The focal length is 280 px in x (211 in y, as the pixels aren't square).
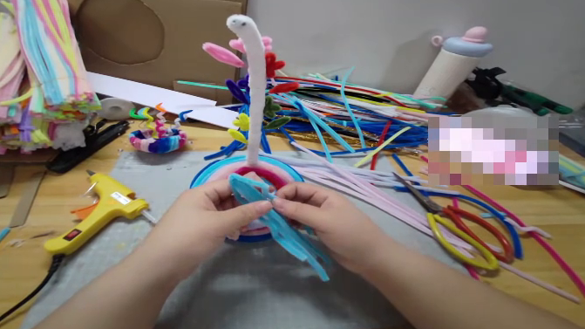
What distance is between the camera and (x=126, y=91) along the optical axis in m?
0.481

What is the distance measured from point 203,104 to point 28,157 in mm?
296

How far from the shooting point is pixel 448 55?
0.537 m

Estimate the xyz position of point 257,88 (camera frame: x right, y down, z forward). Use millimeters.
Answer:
(-38, -106, 276)

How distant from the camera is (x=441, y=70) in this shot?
1.835 ft

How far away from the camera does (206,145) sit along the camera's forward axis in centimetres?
46.8

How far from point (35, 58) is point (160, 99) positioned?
0.670ft

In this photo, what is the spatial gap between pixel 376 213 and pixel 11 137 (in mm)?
500

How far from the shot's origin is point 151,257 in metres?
0.215

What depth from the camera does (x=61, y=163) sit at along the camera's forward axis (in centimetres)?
38.1

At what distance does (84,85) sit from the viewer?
0.338 m

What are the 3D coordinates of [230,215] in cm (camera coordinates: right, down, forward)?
(-5.5, 5.6, 24.9)

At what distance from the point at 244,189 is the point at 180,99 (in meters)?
0.363

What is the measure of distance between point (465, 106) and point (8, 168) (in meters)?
0.851

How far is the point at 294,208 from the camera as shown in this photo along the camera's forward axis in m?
0.275

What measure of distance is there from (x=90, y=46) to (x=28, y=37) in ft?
0.400

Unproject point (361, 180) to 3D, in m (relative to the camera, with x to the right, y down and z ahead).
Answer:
(0.099, 0.027, 0.443)

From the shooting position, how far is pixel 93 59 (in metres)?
0.454
